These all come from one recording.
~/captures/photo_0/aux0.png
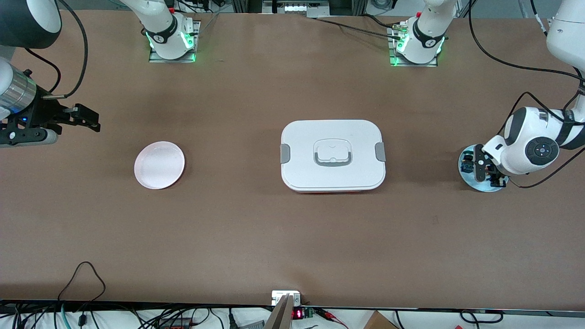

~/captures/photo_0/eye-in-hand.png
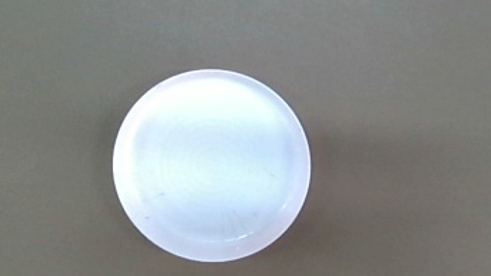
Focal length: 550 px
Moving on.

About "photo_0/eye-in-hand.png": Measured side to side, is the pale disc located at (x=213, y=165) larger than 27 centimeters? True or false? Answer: false
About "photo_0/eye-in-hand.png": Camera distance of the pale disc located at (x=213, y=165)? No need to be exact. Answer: The pale disc located at (x=213, y=165) sits about 53 centimeters away.
